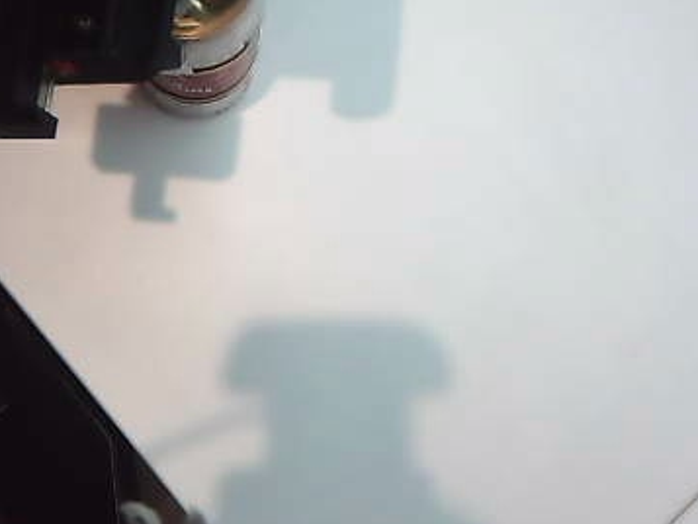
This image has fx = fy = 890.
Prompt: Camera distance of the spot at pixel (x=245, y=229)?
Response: Around 0.396 m.

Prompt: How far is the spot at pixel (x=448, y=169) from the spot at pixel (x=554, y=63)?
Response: The distance is about 0.072 m.

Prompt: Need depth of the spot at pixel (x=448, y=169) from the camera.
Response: About 0.413 m from the camera.

